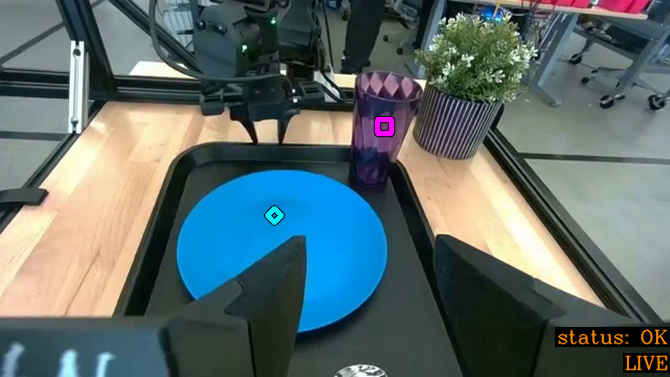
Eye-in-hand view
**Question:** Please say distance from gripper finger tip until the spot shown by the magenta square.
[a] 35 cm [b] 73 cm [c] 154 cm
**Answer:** a

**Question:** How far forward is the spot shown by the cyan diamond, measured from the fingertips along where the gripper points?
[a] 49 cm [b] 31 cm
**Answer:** b

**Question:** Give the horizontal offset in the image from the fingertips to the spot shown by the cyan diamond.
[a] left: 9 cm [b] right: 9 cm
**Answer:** a

